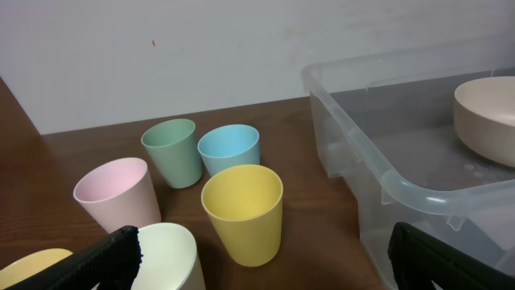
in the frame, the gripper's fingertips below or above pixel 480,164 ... below
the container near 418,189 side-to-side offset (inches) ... 4 right
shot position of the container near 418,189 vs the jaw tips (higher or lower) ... higher
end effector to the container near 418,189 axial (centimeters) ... 5
